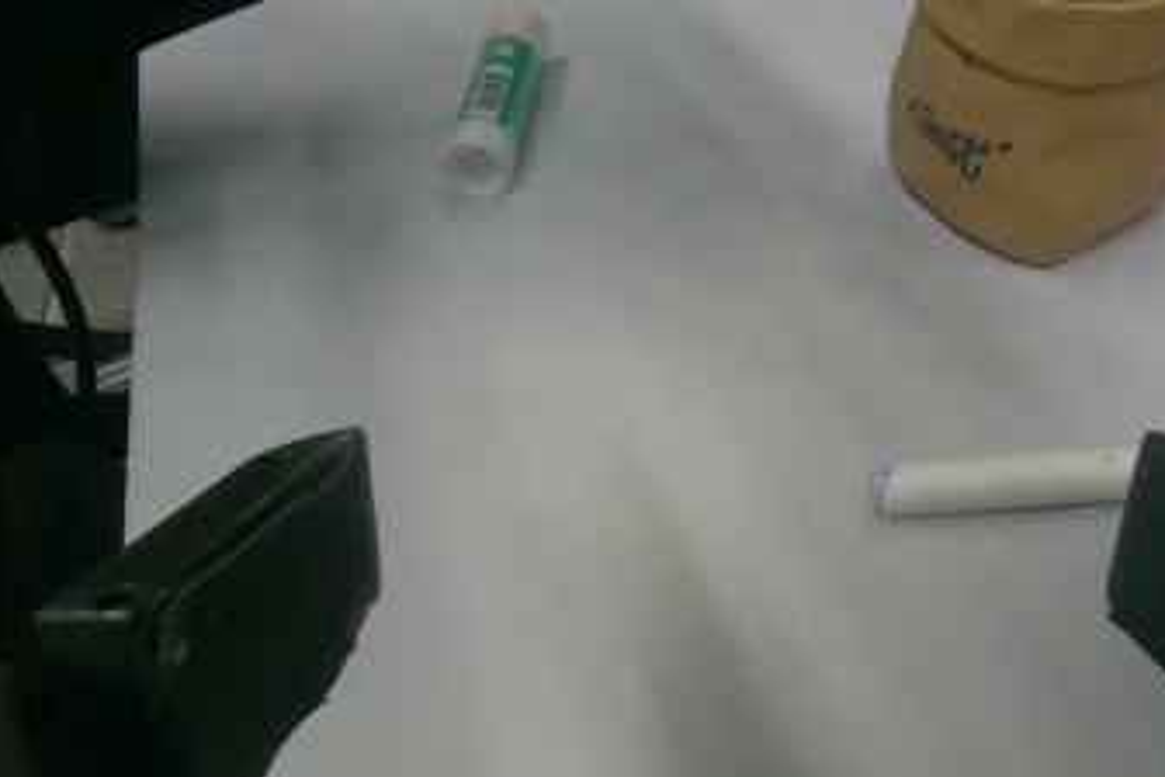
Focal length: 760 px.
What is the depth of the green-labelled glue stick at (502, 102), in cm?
28.1
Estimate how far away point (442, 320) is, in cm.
24.9
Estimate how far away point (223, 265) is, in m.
0.289
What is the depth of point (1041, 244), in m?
0.209
